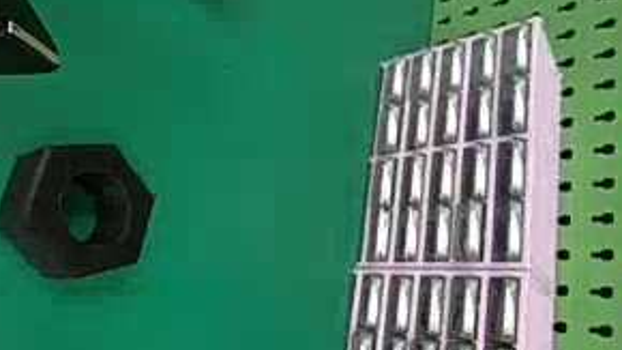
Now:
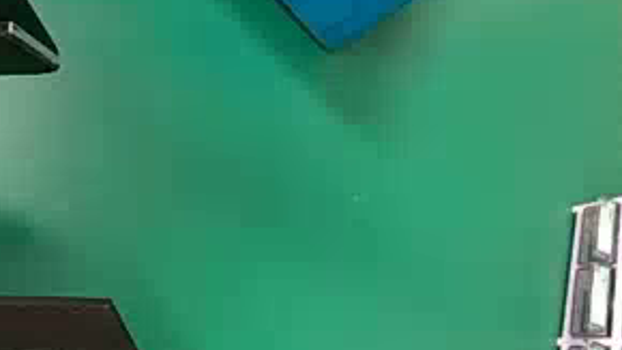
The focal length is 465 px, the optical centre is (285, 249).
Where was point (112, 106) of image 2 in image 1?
[71, 26]
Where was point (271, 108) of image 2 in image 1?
[165, 14]
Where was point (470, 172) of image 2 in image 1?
[304, 44]
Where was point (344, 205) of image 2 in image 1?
[220, 77]
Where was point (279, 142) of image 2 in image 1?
[174, 38]
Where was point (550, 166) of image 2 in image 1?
[364, 33]
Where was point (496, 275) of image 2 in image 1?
[326, 117]
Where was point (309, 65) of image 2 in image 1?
out of view
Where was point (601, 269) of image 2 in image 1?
[395, 107]
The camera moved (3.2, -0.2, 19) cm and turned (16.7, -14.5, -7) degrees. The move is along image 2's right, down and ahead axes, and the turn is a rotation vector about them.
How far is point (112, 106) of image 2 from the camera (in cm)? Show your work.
Same point in image 1: (71, 26)
Lens distortion: small
Corrected for the turn = (71, 26) rotated by (-16.7, 14.5, 7) degrees = (230, 172)
Shift in x = 230 - 112 = 118 px
Pixels from centre = 230 - 285 = -55 px
Depth = (focal length * move right - pixels from centre * move ahead) / shift = (465 * 3.2 - (-55) * 19) / 118 = (1488 - (-1045)) / 118 = 2533 / 118 = 21.5 cm
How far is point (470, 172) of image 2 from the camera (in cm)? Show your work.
Same point in image 1: (304, 44)
Lens distortion: small
Corrected for the turn = (304, 44) rotated by (-16.7, 14.5, 7) degrees = (436, 196)
Shift in x = 436 - 470 = -34 px
Pixels from centre = 436 - 285 = 151 px
Depth = (focal length * move right - pixels from centre * move ahead) / shift = (465 * 3.2 - 151 * 19) / (-34) = (1488 - 2869) / (-34) = -1381 / (-34) = 40.6 cm
